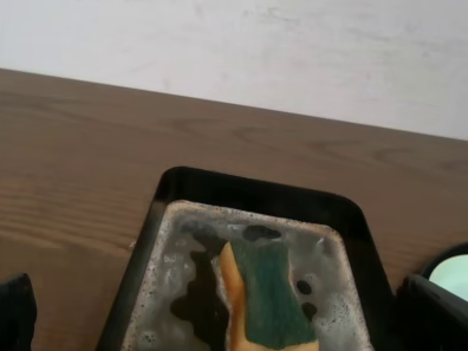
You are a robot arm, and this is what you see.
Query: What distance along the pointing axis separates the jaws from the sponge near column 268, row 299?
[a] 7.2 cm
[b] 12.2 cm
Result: b
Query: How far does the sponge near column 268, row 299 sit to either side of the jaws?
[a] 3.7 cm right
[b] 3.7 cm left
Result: a
